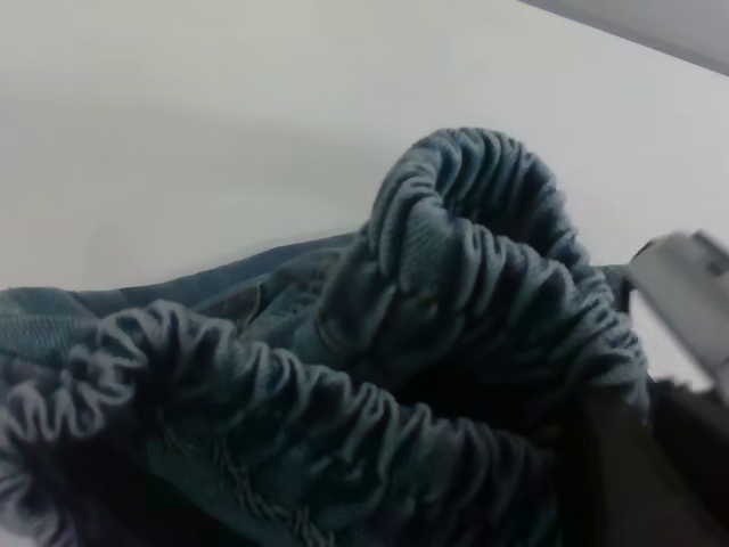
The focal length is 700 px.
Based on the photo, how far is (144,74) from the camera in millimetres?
382

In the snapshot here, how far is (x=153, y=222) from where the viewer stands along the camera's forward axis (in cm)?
36.3

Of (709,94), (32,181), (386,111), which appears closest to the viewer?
(32,181)

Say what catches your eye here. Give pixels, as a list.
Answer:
- waistband (457, 298)

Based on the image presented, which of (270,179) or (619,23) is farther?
(619,23)

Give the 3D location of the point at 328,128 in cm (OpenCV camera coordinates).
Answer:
(-2.7, -9.6, 43.8)

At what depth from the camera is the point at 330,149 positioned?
43.4 cm

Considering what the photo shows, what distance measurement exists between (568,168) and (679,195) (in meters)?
0.128

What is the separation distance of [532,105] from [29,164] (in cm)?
36.2

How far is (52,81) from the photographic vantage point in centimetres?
35.5

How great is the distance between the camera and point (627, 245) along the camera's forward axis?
0.547 meters

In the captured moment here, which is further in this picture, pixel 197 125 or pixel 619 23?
pixel 619 23

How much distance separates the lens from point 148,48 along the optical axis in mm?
388

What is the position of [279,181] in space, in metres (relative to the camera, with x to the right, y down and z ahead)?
(-0.054, -0.059, 0.409)

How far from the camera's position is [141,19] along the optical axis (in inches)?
15.33

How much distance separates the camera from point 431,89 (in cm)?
49.2

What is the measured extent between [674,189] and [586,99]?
112 millimetres
